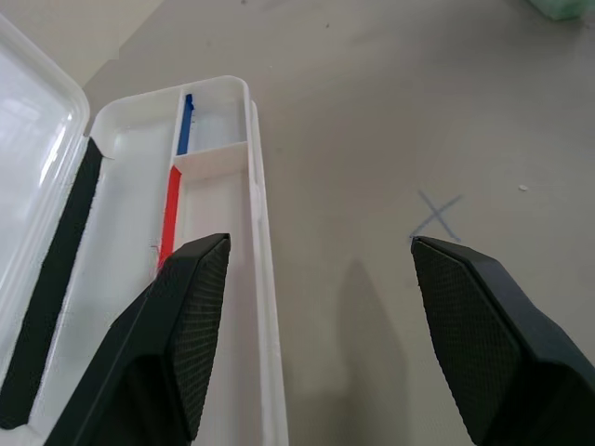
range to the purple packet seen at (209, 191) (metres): No purple packet in view
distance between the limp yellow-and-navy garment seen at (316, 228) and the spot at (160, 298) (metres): Limp yellow-and-navy garment not visible
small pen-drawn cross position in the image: (437, 216)
